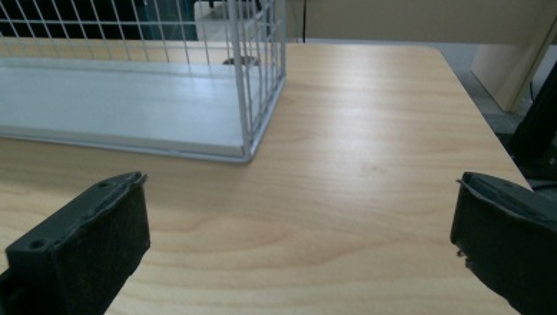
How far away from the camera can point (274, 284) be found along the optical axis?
0.509ft

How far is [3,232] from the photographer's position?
18.5cm

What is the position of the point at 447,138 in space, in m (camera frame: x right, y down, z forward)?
(0.135, -0.015, 0.251)

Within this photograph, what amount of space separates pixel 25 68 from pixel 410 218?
0.442 metres

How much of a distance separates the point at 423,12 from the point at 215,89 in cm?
145.1

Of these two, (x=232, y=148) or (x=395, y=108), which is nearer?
(x=232, y=148)

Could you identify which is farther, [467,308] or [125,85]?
[125,85]

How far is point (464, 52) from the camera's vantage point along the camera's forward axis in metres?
1.970

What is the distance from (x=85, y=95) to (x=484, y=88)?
202.1cm

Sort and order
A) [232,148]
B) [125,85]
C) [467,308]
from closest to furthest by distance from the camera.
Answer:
[467,308], [232,148], [125,85]

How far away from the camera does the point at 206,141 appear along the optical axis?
23.1 cm

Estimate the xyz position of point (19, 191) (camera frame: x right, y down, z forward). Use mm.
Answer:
(-183, 24, 214)

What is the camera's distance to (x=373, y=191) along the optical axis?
0.675 ft

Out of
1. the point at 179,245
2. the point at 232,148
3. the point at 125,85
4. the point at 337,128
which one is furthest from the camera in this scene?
the point at 125,85

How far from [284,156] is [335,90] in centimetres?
12.3

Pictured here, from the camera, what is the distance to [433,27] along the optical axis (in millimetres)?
1448

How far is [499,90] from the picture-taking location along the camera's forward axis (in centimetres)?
162.3

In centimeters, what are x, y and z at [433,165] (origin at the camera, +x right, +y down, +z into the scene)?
(11.1, 0.6, 22.5)

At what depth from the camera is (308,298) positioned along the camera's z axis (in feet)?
0.487

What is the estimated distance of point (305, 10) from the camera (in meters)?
1.499

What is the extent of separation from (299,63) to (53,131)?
268 mm

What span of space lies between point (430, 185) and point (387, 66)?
0.686 feet

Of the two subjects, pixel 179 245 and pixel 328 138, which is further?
pixel 328 138
